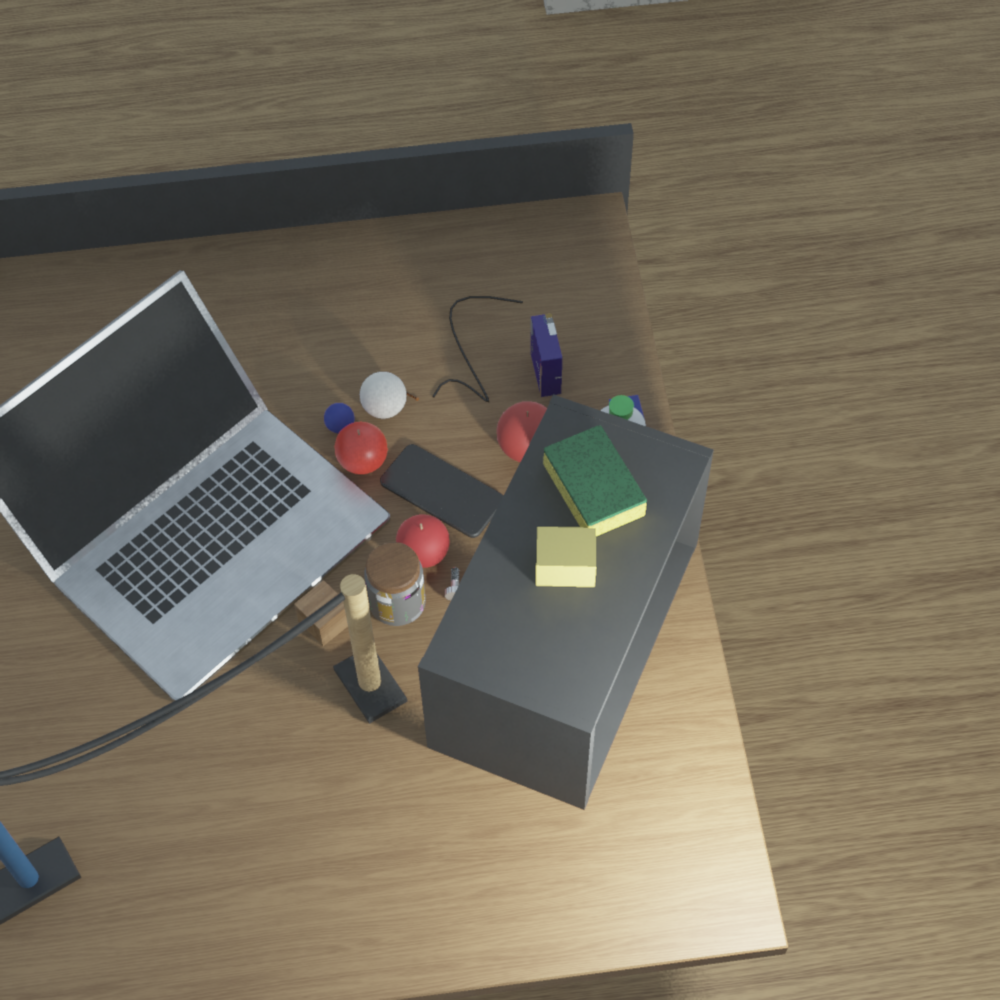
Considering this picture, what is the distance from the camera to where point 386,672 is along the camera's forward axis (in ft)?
6.720

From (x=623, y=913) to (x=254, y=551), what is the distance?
25.14 inches

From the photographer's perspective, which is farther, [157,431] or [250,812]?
[157,431]

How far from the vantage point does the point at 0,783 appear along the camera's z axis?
1.723 meters

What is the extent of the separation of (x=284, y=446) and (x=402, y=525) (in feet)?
0.712

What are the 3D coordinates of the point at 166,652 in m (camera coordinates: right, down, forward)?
(-0.402, 0.184, 2.069)

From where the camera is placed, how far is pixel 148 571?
6.974ft

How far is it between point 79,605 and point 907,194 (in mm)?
1905

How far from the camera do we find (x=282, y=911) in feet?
6.277

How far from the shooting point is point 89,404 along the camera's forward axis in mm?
2102

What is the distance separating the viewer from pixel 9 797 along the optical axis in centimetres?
198.7

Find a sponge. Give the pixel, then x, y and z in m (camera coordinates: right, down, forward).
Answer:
(594, 480), at (0.105, -0.022, 1.906)

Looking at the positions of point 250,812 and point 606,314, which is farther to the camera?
point 606,314

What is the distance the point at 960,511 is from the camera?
2928 millimetres

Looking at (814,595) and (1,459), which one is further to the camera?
(814,595)

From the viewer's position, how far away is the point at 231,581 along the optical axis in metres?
2.118

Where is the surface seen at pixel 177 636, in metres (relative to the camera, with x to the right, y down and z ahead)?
(-0.391, 0.166, 2.080)

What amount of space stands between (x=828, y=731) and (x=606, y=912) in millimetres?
910

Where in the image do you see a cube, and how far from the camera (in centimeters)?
(330, 621), 205.3 centimeters
